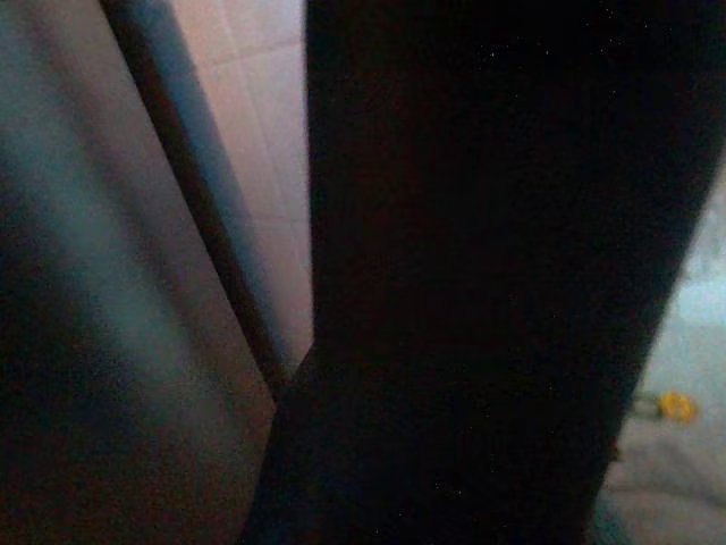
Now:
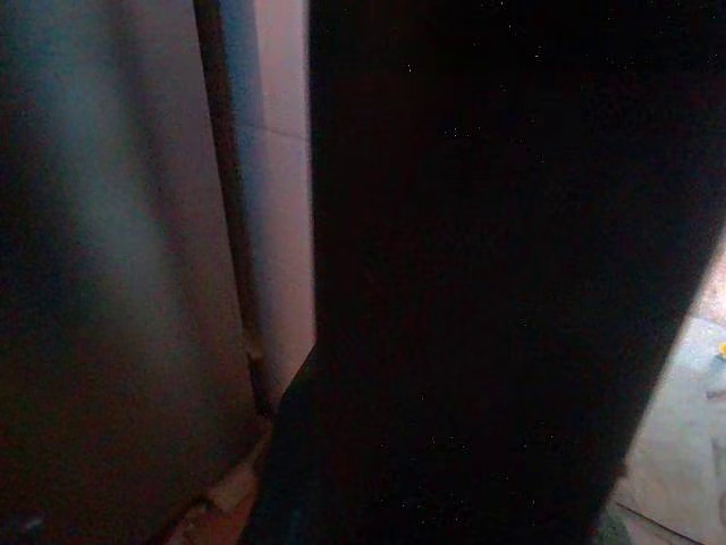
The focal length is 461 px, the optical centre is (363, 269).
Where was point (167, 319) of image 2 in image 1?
[202, 430]
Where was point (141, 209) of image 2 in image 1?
[153, 337]
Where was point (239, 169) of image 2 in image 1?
[240, 267]
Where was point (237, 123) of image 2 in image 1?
[227, 227]
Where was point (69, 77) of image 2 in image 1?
[62, 243]
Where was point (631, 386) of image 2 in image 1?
on the gripper
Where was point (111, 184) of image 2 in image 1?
[120, 323]
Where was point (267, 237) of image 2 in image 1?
[281, 323]
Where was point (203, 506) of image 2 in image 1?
out of view
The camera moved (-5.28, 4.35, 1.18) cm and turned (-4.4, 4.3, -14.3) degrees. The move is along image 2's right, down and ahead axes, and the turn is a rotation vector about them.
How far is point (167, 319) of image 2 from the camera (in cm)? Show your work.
In image 1: (202, 430)
Lens distortion: small
Corrected for the turn = (202, 430) rotated by (4.4, -4.3, 14.3) degrees = (135, 347)
Disparity in x = 135 - 167 = -32 px
Pixels from centre = 135 - 363 = -228 px
Depth = (focal length * move right - pixels from centre * move ahead) / disparity = (461 * (-5.28) - (-228) * 1.18) / (-32) = (-2434.08 - (-269.04)) / (-32) = -2165.04 / (-32) = 67.7 cm
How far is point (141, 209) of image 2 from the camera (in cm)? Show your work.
In image 1: (153, 337)
Lens distortion: small
Corrected for the turn = (153, 337) rotated by (4.4, -4.3, 14.3) degrees = (105, 243)
Disparity in x = 105 - 141 = -36 px
Pixels from centre = 105 - 363 = -258 px
Depth = (focal length * move right - pixels from centre * move ahead) / disparity = (461 * (-5.28) - (-258) * 1.18) / (-36) = (-2434.08 - (-304.44)) / (-36) = -2129.64 / (-36) = 59.2 cm
